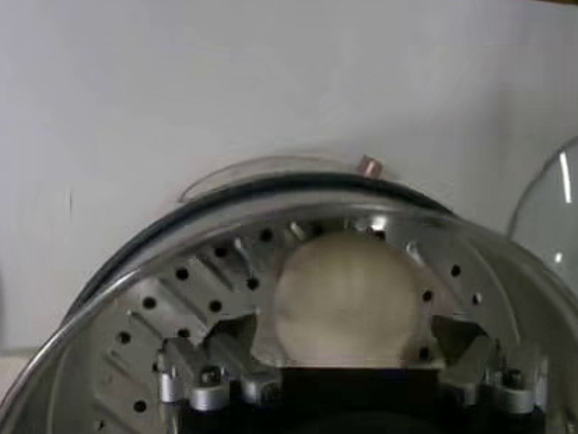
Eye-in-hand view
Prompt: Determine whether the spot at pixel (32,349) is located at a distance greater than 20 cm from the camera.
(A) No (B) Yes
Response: (B) Yes

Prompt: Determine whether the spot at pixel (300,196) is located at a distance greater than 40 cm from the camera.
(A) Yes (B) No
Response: (B) No

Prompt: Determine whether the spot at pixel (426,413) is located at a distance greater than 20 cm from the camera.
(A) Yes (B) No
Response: (B) No

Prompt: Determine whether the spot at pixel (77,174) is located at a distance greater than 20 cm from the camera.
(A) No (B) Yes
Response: (B) Yes

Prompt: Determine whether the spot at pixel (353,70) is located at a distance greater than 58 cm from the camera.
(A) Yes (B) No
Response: (B) No

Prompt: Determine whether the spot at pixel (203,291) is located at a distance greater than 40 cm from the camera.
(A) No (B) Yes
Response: (A) No

